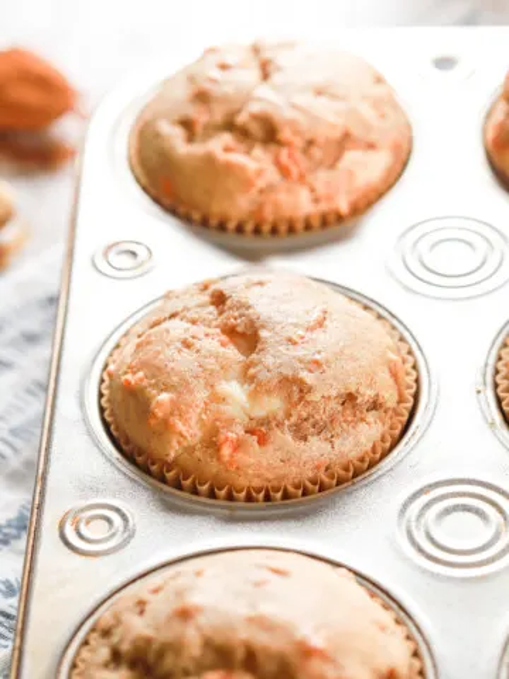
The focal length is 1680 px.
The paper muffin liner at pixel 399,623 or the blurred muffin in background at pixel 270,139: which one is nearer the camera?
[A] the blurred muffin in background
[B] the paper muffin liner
[B]

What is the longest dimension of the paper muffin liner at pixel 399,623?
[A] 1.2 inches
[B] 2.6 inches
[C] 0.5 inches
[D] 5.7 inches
[B]

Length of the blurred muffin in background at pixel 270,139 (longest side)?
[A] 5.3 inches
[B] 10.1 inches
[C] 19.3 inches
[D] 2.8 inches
[D]

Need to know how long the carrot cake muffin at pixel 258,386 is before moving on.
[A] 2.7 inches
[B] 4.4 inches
[A]

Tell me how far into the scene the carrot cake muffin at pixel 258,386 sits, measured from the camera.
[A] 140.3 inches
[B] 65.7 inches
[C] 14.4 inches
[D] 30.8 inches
[C]

